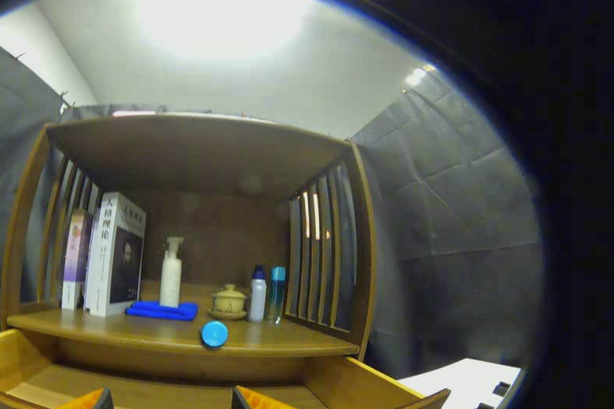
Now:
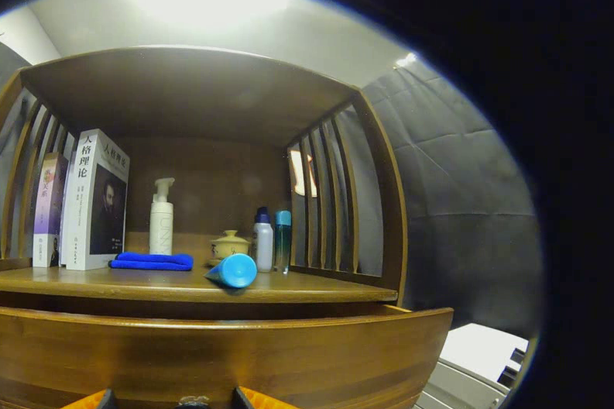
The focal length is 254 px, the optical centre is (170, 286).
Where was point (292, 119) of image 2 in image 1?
[292, 176]
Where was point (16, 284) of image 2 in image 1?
[48, 329]
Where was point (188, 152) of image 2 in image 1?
[199, 206]
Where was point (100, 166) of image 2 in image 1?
[119, 227]
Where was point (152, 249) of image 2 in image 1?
[162, 300]
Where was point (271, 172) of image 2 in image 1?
[272, 224]
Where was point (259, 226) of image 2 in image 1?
[255, 282]
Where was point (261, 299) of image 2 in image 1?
[232, 353]
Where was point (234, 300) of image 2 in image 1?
[211, 353]
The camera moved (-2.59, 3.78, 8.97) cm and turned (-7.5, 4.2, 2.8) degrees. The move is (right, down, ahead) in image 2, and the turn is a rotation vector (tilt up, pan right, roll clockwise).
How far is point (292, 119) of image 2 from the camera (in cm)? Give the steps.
Same point in image 1: (292, 176)
Lens distortion: too large to triangulate
Depth ~ 36.8 cm
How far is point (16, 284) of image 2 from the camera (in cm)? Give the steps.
Same point in image 1: (48, 329)
Lens distortion: too large to triangulate
Depth ~ 22.6 cm
